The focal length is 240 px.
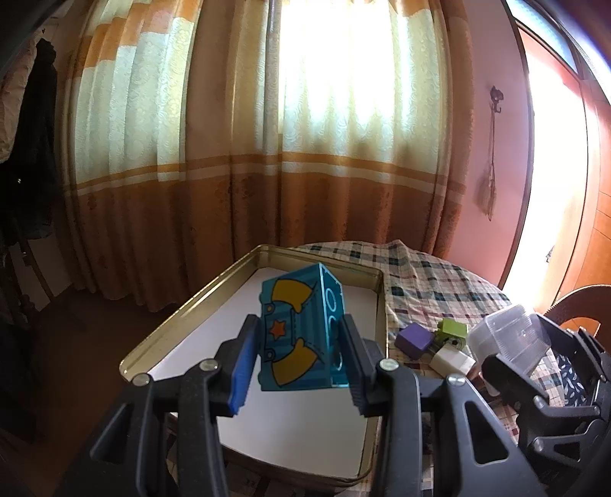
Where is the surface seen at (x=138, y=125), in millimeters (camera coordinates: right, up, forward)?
(-654, 554, 667)

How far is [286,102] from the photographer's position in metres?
0.600

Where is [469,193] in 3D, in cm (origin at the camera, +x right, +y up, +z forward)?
(69.1, 27.7, 73.4)

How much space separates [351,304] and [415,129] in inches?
26.78

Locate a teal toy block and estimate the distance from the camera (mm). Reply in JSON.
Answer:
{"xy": [301, 332], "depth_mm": 106}

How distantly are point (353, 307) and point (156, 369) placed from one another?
0.253 m

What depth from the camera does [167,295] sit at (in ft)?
3.444

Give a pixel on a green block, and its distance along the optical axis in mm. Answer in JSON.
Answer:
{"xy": [452, 330], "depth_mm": 234}

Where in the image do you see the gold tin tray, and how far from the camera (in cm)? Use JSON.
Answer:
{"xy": [179, 317], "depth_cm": 20.9}

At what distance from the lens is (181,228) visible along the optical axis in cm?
82.6

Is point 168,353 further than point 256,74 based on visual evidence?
No

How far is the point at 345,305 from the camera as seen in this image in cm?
31.4

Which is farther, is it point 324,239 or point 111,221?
point 111,221

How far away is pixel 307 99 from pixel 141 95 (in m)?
0.699

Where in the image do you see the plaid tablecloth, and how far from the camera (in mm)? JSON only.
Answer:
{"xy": [431, 278], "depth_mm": 398}

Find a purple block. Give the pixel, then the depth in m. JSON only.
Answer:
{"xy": [414, 340], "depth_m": 0.240}

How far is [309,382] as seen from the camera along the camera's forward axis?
3.68 inches

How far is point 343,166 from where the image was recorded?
0.667 m

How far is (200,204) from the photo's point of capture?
688mm

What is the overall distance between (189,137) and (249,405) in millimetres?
714

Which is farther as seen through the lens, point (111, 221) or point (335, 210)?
point (111, 221)

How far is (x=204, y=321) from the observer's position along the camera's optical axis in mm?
255

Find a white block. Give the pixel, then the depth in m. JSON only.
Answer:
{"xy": [451, 361], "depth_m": 0.202}
